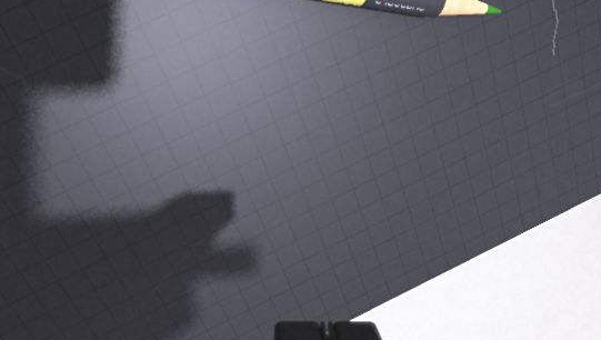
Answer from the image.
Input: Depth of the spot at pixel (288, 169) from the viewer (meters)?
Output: The spot at pixel (288, 169) sits about 0.175 m away.
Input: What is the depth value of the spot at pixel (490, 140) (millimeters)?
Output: Its depth is about 198 mm.
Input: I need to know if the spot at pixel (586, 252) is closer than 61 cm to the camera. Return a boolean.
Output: False
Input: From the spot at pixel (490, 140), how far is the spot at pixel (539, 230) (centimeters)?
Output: Straight line: 108.8 cm.
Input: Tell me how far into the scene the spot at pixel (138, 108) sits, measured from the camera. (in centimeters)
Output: Close to 15.4 cm.
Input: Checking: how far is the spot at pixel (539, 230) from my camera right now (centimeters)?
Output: 117.8 cm or so.
